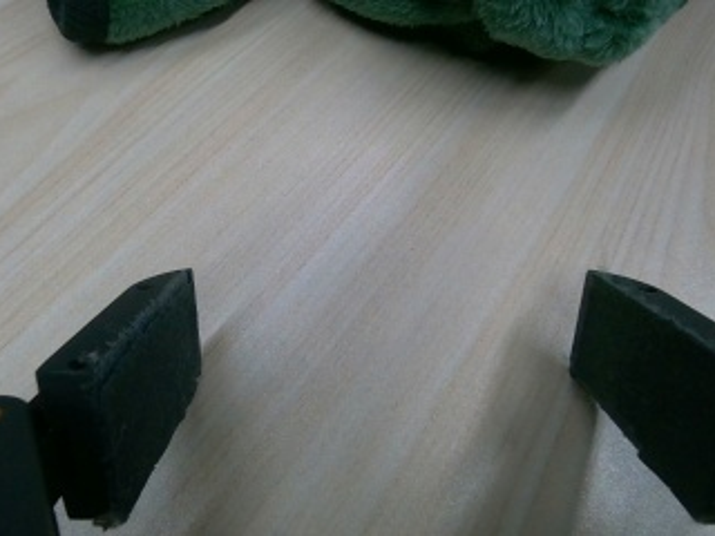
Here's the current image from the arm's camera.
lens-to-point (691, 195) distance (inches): 5
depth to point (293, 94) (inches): 6
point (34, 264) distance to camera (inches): 4
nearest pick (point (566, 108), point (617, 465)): point (617, 465)
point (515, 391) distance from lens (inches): 4
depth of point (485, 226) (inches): 5
